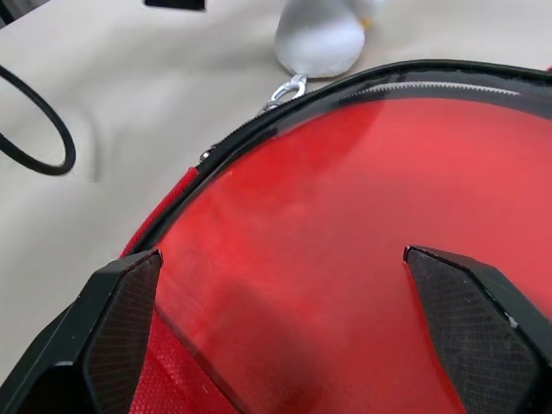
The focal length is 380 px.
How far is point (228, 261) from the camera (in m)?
0.13
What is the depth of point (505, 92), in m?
0.14
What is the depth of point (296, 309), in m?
0.11
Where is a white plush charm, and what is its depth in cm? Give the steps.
Location: (320, 37)
Edge pixels: (276, 39), (364, 39)
Apparent size = 364 - 276 = 88 px
True size ≈ 4.8 cm
Distance from the camera = focal length · true size / apparent size = 380 · 4.8 / 88 = 20.7 cm
